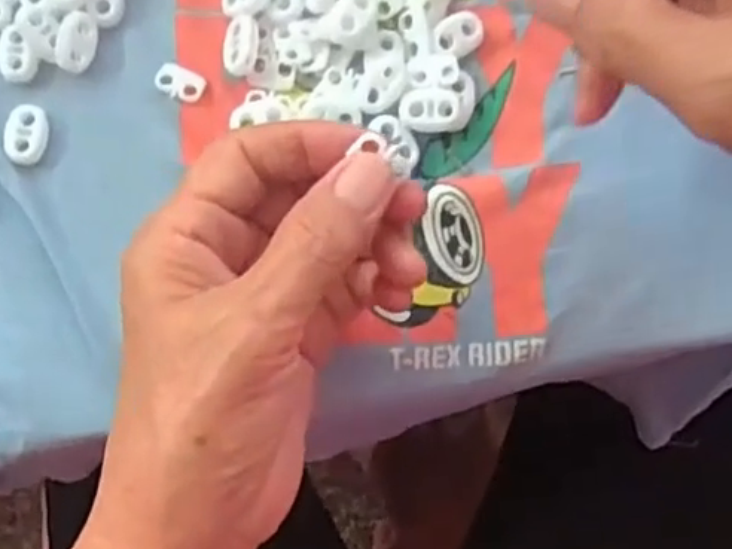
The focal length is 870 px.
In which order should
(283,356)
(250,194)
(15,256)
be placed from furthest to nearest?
(15,256) > (250,194) > (283,356)

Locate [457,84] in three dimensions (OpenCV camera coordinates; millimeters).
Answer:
(32, -69, 334)

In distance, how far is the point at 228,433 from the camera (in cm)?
22.5

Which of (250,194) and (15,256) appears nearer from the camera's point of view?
(250,194)

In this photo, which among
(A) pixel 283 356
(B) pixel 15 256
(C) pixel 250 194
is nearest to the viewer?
(A) pixel 283 356

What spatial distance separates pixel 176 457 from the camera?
0.222 meters

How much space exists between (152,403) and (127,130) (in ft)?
0.464

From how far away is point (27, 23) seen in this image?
32.4cm

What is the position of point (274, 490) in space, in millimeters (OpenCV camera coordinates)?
(-28, 65, 253)

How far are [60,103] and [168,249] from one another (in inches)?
4.67

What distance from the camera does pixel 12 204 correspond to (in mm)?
318

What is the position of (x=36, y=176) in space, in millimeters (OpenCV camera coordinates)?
(-125, -37, 321)

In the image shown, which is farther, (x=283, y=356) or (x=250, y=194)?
(x=250, y=194)

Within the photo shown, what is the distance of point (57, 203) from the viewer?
32.1 centimetres

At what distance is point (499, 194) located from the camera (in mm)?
332

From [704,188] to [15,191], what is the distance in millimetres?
254

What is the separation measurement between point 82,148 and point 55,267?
0.157ft

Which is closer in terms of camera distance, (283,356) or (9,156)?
(283,356)

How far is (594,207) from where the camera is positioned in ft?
1.096

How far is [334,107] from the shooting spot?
0.329 meters

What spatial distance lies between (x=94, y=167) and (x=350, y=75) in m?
0.103

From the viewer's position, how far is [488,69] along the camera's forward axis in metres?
0.343

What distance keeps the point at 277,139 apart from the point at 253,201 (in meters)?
0.020
